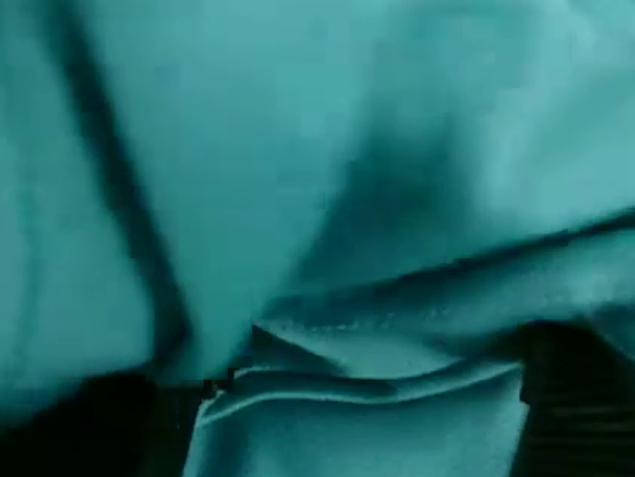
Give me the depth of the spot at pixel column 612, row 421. Approx. 99 mm.
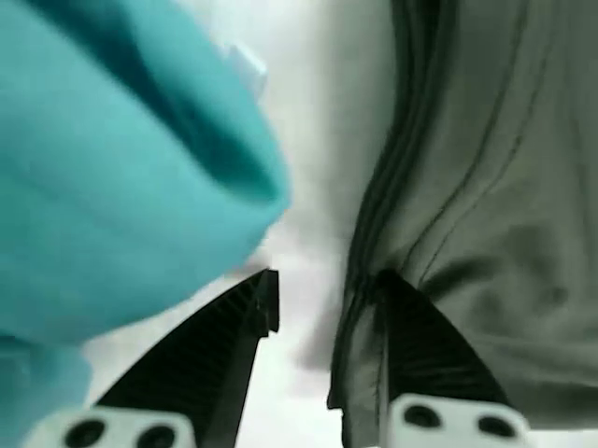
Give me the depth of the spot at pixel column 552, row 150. Approx. 109 mm.
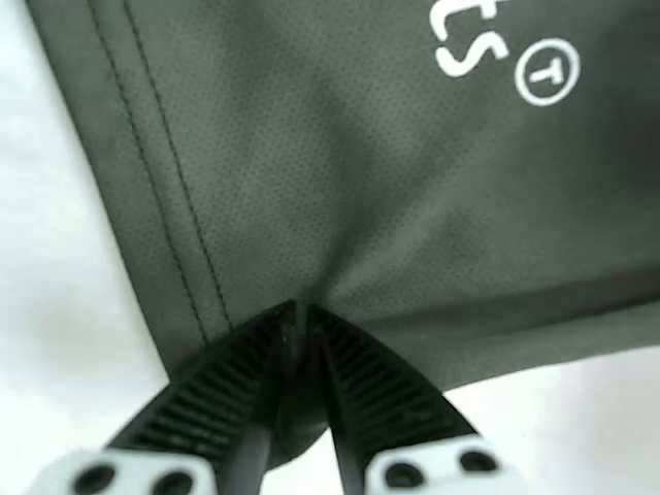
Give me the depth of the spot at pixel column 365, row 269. Approx. 113 mm.
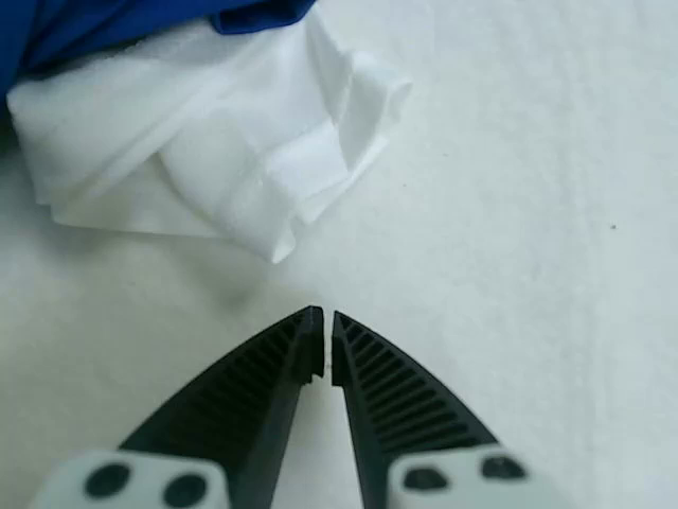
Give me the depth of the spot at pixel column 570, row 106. Approx. 146 mm.
